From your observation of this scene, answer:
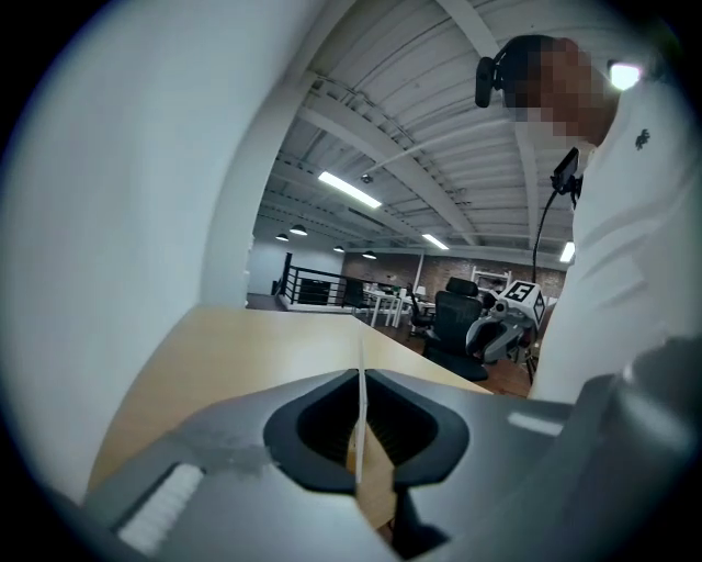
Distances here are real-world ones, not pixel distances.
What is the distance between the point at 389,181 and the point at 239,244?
9.407ft

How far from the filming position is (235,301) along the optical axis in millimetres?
1073

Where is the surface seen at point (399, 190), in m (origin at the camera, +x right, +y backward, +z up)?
(0.934, -3.030, 1.879)

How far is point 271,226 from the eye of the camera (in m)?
4.835

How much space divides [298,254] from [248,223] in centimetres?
443.8

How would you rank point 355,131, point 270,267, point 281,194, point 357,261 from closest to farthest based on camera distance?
1. point 355,131
2. point 281,194
3. point 270,267
4. point 357,261

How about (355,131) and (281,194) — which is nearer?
(355,131)

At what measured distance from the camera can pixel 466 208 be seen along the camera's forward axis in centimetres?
289.0

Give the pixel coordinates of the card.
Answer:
[360,439]

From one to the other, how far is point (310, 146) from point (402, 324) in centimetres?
443.2

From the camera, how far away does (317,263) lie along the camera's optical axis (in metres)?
5.237

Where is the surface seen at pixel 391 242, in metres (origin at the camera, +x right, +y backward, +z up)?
(1.227, -5.262, 1.351)

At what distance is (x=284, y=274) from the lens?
4385 mm

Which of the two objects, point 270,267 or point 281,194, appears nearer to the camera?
point 281,194

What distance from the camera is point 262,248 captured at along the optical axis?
482.5 cm

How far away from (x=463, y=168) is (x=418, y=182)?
741 mm

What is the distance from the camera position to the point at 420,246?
4.809 meters

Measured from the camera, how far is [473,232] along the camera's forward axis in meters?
3.532
